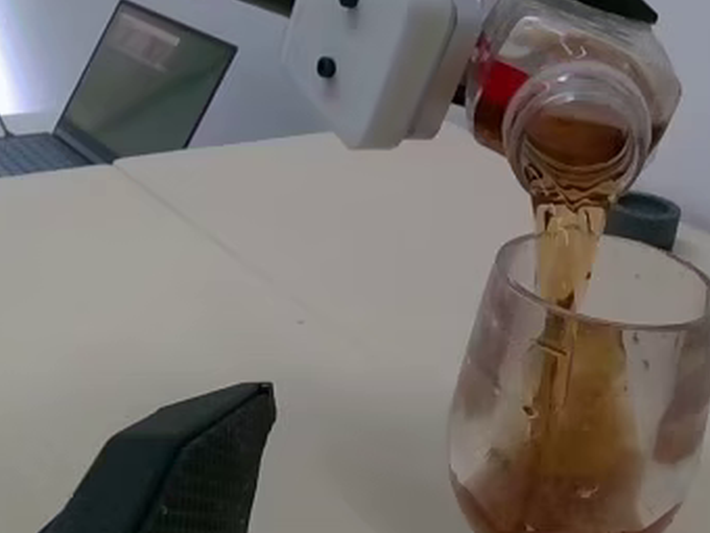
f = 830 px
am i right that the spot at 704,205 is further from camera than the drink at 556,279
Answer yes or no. Yes.
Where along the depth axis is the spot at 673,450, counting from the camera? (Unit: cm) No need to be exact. The depth is 19 cm.
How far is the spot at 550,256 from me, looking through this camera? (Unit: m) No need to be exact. That's 0.22 m.
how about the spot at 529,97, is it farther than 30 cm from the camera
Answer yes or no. No.
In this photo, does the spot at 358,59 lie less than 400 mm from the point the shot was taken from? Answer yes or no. Yes.
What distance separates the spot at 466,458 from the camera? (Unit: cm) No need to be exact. Depth: 21 cm.
